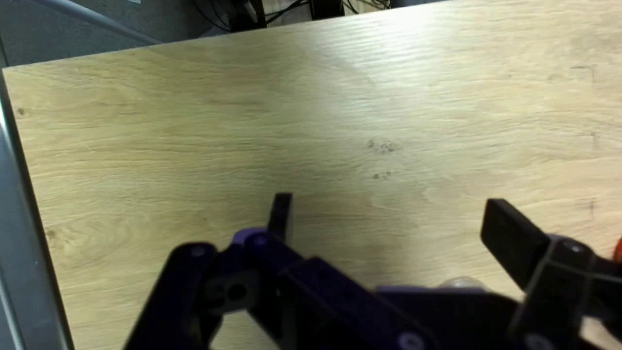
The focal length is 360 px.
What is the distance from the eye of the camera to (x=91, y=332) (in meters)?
0.361

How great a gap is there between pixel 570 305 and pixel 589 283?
0.014 meters

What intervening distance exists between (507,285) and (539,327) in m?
0.310

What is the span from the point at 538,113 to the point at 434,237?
14.2 centimetres

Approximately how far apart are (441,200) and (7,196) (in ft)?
1.364

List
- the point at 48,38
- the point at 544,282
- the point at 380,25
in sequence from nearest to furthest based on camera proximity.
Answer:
the point at 544,282, the point at 380,25, the point at 48,38

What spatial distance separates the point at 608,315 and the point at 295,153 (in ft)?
0.817

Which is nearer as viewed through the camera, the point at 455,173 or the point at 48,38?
the point at 455,173

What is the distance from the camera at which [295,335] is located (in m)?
0.101

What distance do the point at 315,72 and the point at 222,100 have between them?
0.088 meters

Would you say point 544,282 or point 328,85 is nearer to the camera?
point 544,282

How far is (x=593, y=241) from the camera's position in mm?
333

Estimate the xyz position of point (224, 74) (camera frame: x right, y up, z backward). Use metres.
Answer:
(-0.079, 0.090, -0.320)

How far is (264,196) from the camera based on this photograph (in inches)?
13.15

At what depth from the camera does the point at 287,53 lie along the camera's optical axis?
31.5cm

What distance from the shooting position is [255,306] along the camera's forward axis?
0.116 m

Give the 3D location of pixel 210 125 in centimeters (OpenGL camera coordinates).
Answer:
(-9.4, 4.5, -32.7)

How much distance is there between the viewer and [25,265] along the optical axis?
0.358 meters

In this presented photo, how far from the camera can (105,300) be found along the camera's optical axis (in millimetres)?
355

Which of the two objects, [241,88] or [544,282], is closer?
[544,282]

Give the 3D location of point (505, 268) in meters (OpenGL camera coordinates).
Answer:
(0.076, -0.037, -0.141)

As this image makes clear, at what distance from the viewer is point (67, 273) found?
352mm

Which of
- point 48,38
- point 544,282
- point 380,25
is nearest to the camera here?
point 544,282
